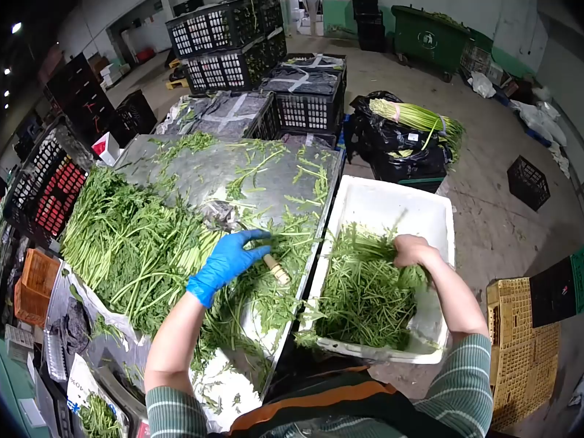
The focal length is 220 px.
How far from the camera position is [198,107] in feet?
3.733

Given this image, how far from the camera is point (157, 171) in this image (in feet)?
2.611

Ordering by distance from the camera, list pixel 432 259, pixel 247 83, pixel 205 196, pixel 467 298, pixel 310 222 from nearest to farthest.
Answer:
pixel 467 298 < pixel 432 259 < pixel 310 222 < pixel 205 196 < pixel 247 83

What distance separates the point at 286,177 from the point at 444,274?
53.0cm

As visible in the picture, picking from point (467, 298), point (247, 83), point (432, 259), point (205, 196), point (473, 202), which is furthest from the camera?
point (473, 202)

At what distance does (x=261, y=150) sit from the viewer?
76.2cm

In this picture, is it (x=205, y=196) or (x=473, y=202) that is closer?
(x=205, y=196)

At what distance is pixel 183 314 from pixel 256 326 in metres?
0.249

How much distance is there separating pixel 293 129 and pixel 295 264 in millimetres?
1029

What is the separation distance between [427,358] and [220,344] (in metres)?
0.565

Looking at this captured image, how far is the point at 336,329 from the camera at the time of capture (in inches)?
29.43

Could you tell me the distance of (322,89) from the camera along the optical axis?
3.622 ft

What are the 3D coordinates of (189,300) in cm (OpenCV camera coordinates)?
(-15.0, 11.9, 28.8)

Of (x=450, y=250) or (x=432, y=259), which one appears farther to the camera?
(x=450, y=250)

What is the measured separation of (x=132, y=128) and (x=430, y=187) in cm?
327.7

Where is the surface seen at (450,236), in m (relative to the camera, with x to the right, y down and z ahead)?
(0.551, 0.060, 0.635)

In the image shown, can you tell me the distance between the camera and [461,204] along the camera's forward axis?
1468mm

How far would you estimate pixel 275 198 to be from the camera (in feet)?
2.166

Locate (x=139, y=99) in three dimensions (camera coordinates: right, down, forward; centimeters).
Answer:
(-190.5, -149.8, 201.0)

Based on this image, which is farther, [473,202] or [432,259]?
[473,202]

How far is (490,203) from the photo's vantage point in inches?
56.31

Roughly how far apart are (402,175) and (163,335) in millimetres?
1297

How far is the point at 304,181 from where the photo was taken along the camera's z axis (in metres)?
0.678
